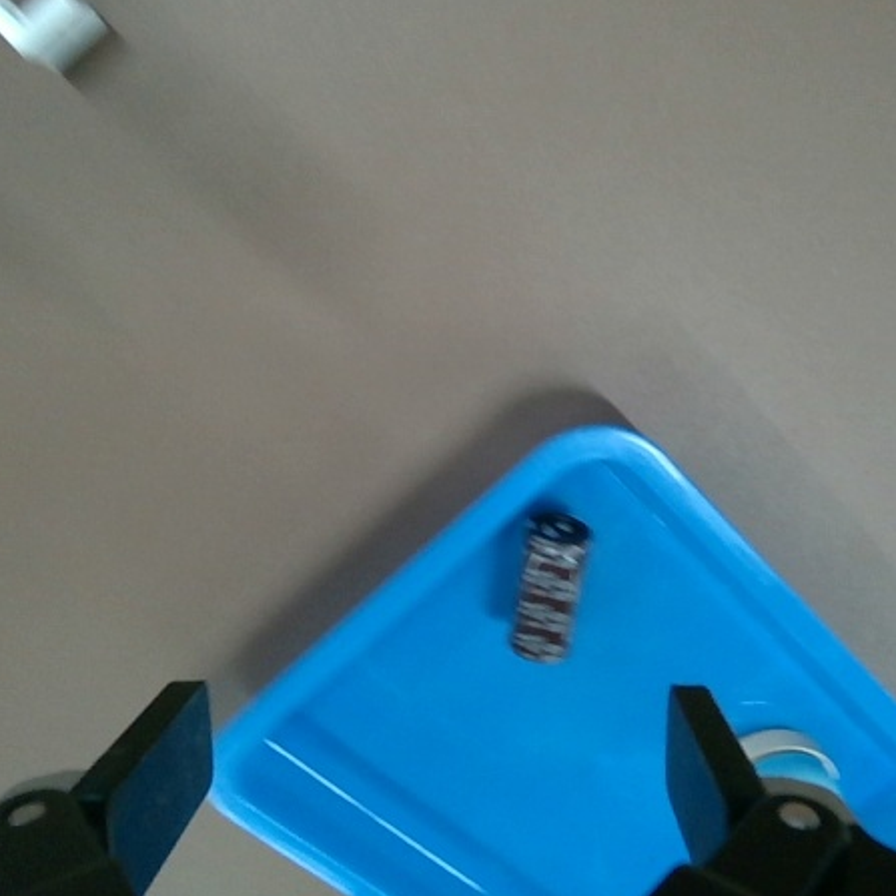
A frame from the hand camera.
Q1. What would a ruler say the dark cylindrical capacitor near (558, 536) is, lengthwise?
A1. I make the dark cylindrical capacitor near (558, 536) about 6.6 cm.

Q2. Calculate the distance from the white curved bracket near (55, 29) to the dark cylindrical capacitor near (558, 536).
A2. Somewhere around 25.9 cm.

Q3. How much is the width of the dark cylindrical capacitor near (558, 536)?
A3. Just about 2.6 cm.

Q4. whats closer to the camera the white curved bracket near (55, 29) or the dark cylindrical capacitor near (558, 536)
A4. The white curved bracket is the nearer one.

